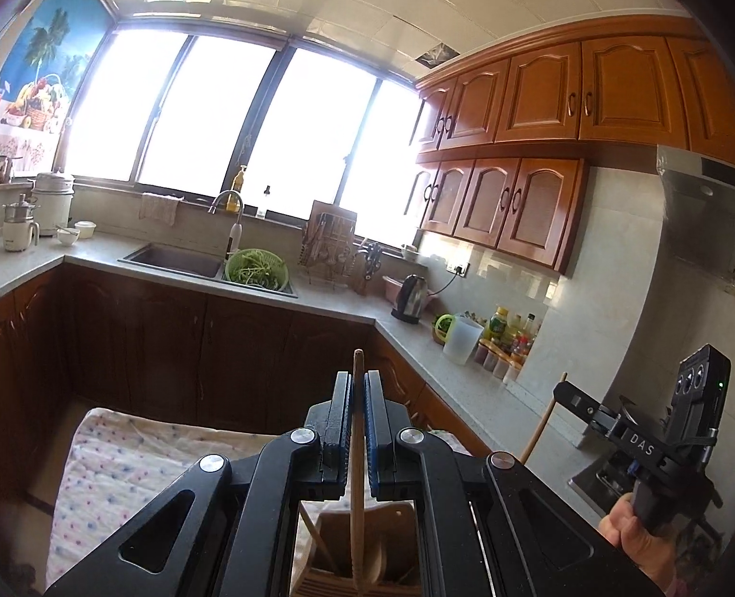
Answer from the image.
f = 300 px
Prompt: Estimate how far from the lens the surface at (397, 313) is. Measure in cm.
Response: Around 143.1 cm.

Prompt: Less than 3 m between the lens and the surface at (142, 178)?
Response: Yes.

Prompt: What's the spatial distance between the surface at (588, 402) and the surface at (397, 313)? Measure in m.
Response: Around 1.263 m.

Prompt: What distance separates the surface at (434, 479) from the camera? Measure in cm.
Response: Around 6.2 cm.

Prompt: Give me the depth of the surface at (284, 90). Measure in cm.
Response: Around 147.5 cm.

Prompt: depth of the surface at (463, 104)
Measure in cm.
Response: Around 123.6 cm.

